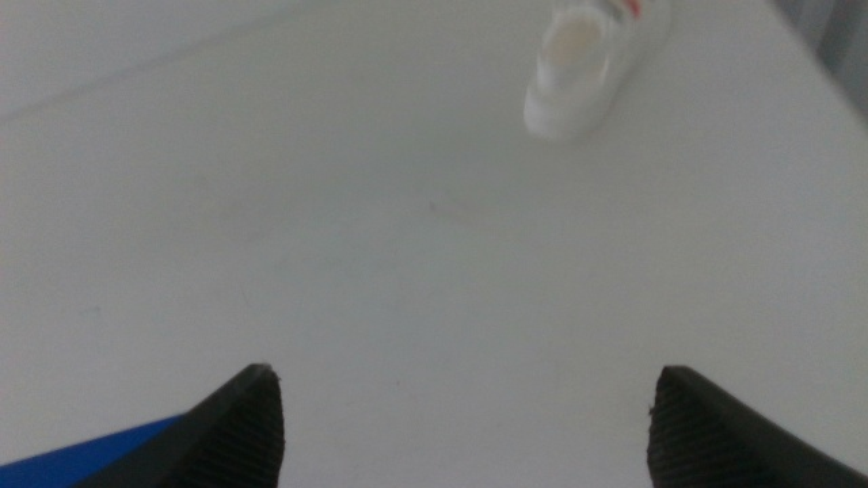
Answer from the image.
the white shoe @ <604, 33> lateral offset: Right: 3in.
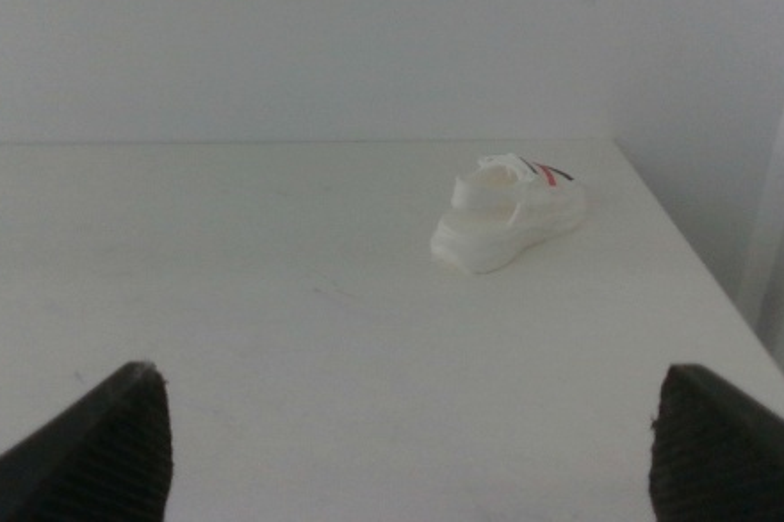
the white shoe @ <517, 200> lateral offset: Right: 3in.
